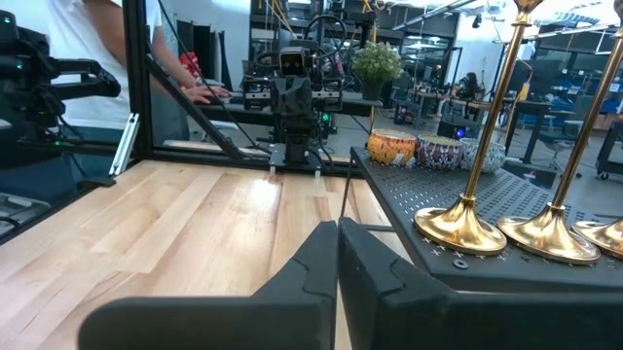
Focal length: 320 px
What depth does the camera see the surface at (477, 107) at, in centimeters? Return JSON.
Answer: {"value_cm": 350.2}
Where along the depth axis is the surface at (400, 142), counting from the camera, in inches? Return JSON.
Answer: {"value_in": 16.9}
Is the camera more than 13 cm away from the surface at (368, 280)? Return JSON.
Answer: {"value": false}
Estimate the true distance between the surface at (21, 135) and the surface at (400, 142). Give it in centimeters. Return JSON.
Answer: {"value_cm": 81.1}
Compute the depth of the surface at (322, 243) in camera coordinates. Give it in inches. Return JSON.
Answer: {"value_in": 3.2}
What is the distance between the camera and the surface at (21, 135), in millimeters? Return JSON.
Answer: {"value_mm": 695}
